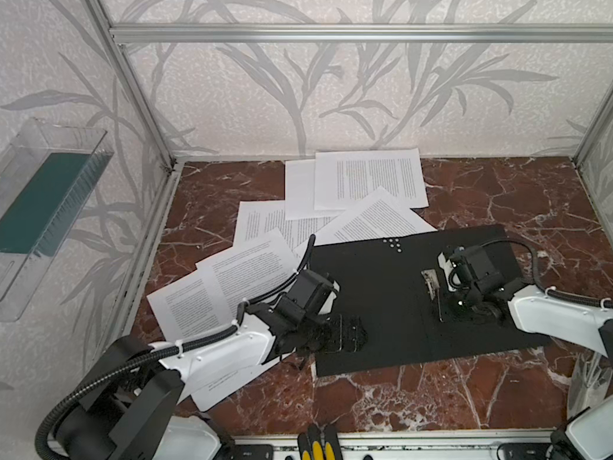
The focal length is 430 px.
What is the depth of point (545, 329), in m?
0.62
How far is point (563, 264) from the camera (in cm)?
102.5
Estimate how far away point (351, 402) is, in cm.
83.0
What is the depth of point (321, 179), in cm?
119.0
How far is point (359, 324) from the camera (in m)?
0.80
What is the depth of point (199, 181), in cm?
118.8
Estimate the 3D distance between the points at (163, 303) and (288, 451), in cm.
41.5
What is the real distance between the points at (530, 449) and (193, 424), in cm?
57.9
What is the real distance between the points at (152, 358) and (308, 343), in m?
0.32
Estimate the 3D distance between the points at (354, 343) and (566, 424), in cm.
35.3
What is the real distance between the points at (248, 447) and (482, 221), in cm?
72.5
